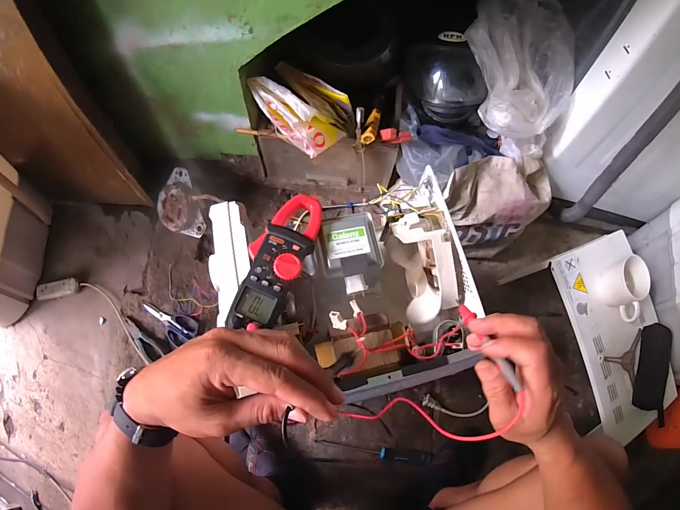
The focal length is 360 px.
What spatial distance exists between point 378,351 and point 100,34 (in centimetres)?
67.3

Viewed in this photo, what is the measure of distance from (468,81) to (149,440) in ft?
2.62

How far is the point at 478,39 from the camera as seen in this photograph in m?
0.58

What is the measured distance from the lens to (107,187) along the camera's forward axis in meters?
0.81

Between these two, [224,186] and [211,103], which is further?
[224,186]

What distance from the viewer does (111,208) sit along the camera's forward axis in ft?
3.04

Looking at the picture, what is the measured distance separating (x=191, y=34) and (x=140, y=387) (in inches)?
21.05

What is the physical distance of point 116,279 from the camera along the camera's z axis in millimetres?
856

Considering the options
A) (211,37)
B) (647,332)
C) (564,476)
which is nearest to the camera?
(564,476)

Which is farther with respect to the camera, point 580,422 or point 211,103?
point 580,422

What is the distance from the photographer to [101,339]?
796 millimetres

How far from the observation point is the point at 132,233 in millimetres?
911

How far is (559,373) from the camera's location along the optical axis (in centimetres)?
24.7

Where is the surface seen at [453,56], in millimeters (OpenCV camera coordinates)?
(233, -416, 640)

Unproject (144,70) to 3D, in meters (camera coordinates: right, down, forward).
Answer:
(-0.393, -0.359, 0.563)

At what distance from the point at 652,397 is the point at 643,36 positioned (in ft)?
2.33

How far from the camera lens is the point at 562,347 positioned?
0.81 metres

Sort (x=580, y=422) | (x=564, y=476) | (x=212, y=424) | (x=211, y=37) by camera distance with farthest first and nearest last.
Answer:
(x=580, y=422) > (x=211, y=37) > (x=564, y=476) > (x=212, y=424)

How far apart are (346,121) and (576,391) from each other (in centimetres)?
91.7

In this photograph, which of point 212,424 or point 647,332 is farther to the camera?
point 647,332

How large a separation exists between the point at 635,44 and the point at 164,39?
806 mm

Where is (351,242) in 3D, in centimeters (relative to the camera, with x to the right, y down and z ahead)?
(1.3, -1.4, 40.7)

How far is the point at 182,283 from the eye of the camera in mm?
851
